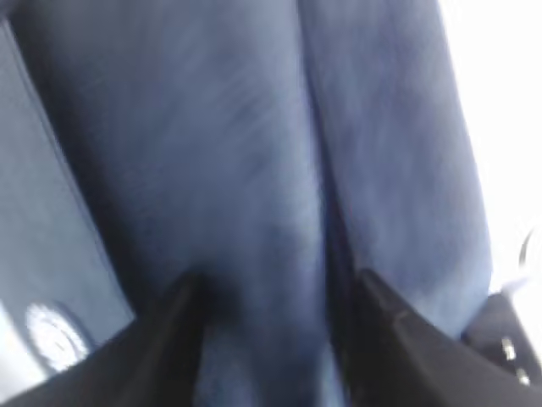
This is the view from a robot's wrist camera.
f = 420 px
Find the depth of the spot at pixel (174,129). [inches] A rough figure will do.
4 in
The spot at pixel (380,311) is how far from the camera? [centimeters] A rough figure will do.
9 cm
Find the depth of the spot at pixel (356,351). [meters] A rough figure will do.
0.11 m
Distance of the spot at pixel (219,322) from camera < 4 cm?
no
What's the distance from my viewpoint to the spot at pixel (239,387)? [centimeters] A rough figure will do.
11 cm
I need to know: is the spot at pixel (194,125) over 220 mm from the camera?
no
